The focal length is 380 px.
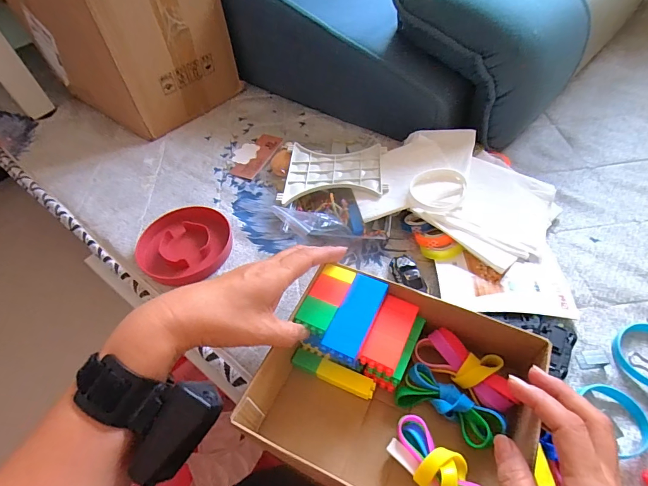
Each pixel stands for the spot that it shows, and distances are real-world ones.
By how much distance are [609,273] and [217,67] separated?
2.246ft

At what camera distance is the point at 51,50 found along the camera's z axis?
65.9cm

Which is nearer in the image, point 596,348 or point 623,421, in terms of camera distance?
point 623,421

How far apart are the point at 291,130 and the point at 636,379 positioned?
22.40 inches

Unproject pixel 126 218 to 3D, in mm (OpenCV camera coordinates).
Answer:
(-287, -35, 552)

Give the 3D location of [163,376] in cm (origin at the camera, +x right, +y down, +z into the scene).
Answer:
(-11.7, 9.8, 27.8)

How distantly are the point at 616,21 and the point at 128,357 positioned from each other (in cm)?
93.5

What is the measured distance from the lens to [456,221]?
1.495ft

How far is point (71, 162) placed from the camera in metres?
0.667

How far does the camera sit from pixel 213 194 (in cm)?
57.1

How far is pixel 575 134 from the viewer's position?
584mm

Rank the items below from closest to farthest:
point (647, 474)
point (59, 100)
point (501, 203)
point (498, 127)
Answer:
1. point (647, 474)
2. point (501, 203)
3. point (498, 127)
4. point (59, 100)

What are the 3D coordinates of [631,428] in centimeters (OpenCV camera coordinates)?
(27.2, 16.4, 33.5)

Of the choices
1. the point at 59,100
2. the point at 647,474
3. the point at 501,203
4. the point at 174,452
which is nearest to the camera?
the point at 174,452

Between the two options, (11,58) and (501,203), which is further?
(11,58)

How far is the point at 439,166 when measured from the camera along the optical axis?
492 mm

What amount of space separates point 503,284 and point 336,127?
1.252 feet

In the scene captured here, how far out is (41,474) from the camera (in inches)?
9.18

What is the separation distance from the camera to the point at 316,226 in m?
0.431

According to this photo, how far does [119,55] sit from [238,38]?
0.224 meters

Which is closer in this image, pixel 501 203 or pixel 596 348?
pixel 596 348

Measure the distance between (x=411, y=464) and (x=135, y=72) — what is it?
644mm

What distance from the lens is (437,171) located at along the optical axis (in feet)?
1.585
